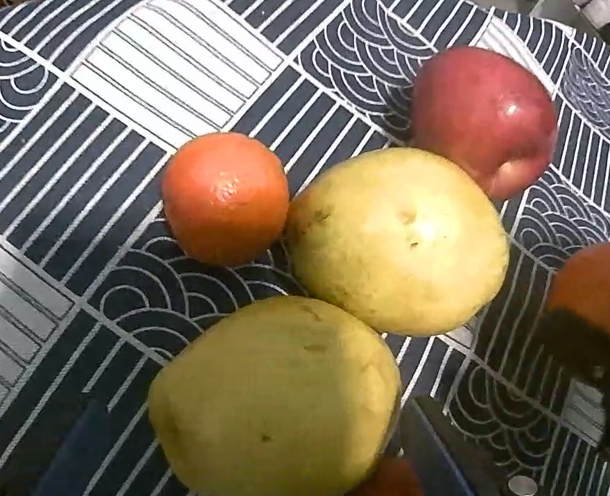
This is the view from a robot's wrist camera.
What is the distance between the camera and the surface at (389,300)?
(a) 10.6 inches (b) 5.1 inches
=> b
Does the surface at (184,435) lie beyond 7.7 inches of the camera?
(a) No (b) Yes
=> a
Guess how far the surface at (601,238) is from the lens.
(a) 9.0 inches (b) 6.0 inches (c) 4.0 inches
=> a
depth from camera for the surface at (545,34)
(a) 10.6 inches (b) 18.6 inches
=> a
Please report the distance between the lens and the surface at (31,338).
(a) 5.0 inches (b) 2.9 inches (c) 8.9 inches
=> a
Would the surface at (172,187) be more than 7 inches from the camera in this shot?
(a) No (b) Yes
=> a
